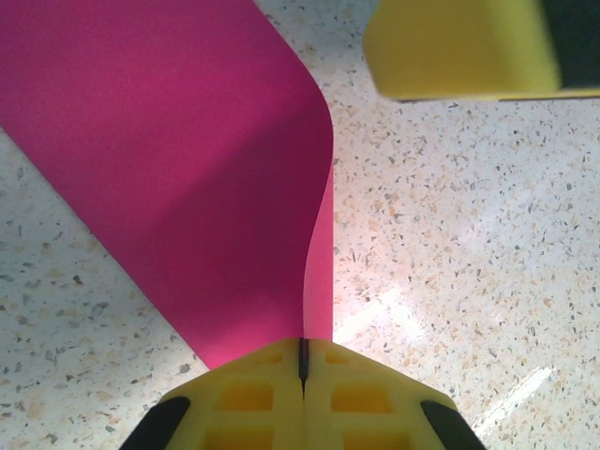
Could you check which is nearer to the camera, the point at [103, 115] or the point at [448, 82]? -> The point at [448, 82].
Estimate how far the point at [448, 82] lies from the point at [310, 248] in the physical scene. No need to be exact. -> 9 cm.
I'd like the distance from the camera to the point at [14, 168]. No need to be exact. -> 12 cm.
What is the depth value of the point at [55, 27]? No need to be exact. -> 12 cm.
Camera distance of the point at [439, 402]? No need to be exact. -> 6 cm.
From the camera, how far is the point at [132, 112]? No need to be exact. -> 12 cm.
need distance the point at [103, 115] to the point at [132, 112]
No need to be exact. -> 1 cm.
